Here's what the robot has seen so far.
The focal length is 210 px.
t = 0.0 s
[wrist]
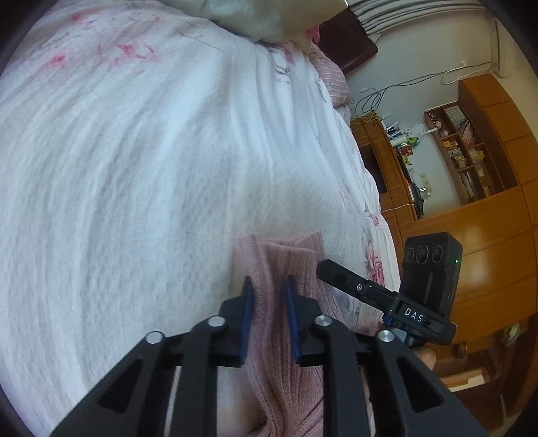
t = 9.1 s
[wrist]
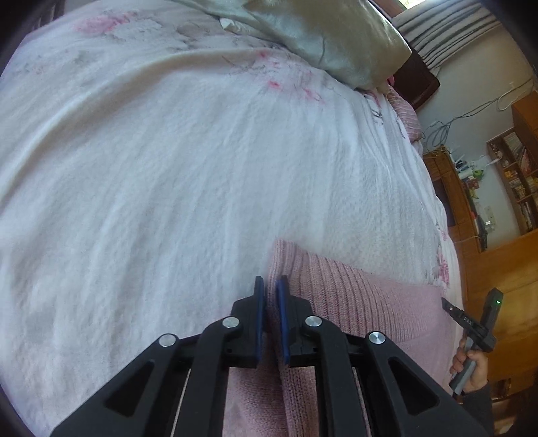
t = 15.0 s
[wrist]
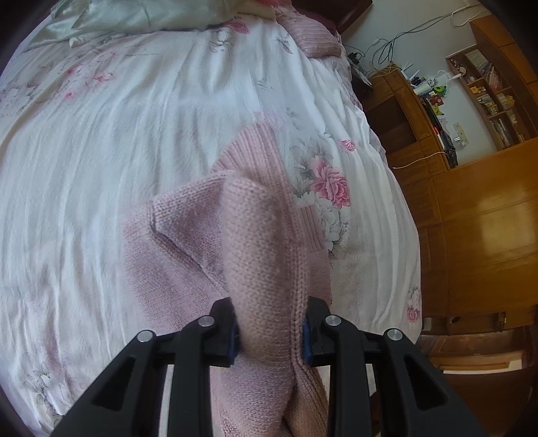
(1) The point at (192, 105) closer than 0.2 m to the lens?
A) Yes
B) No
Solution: B
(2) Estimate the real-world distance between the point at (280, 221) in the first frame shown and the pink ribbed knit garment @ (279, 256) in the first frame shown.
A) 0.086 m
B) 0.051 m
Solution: B
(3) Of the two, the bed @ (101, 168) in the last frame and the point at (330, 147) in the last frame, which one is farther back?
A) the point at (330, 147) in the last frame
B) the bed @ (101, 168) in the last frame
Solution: A
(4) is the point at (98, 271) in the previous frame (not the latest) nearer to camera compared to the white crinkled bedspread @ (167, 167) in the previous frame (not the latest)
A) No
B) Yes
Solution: B
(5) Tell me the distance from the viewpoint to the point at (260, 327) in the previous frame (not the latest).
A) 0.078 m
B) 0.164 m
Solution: A
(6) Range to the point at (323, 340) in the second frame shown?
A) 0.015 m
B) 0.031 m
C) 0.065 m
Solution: C
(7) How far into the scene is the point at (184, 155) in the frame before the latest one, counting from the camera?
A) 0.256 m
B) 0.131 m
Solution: B
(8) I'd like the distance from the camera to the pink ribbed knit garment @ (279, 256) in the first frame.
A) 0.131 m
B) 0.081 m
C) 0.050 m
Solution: A
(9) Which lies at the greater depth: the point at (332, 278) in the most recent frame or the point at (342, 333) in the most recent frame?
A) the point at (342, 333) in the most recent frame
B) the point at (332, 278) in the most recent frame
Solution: B
